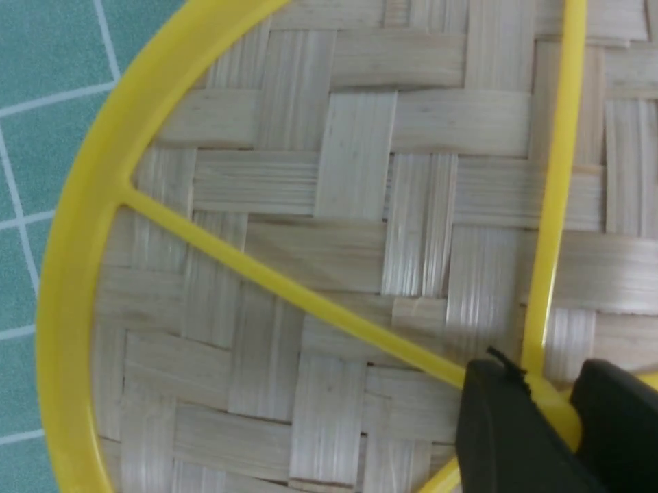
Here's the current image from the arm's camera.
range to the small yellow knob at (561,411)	11.6cm
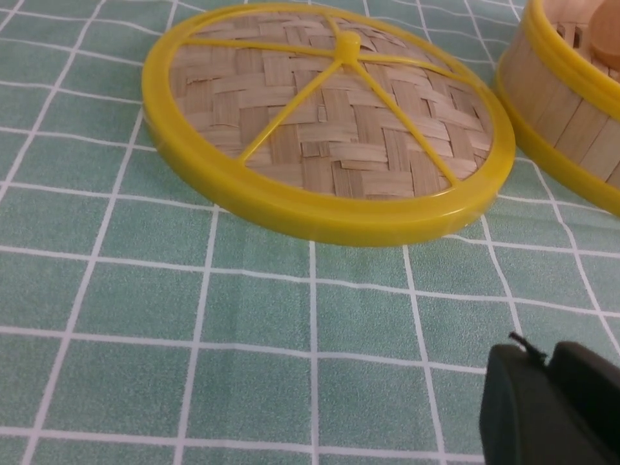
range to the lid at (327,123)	30.9cm
